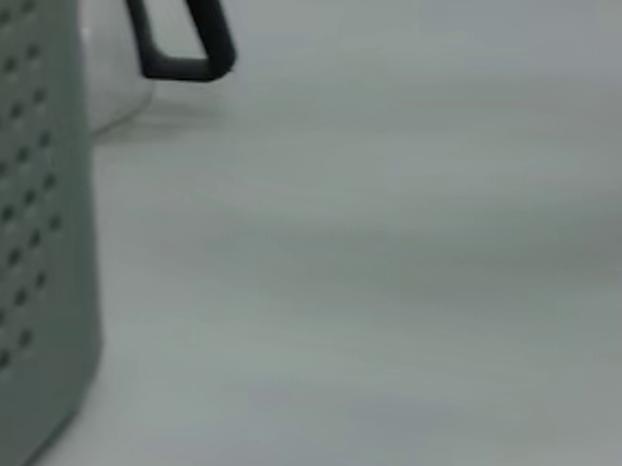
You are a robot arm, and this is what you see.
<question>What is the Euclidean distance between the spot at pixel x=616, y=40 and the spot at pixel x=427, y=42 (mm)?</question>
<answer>Approximately 88mm</answer>
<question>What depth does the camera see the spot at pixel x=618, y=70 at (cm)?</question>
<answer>Approximately 60.0cm</answer>
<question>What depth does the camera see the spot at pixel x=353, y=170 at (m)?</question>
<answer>Approximately 0.501m</answer>
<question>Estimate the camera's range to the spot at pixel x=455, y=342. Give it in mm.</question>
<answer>Approximately 375mm</answer>
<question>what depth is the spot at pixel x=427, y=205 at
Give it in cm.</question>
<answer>Approximately 46.8cm</answer>
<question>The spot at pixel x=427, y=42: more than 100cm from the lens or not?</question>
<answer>Nope</answer>
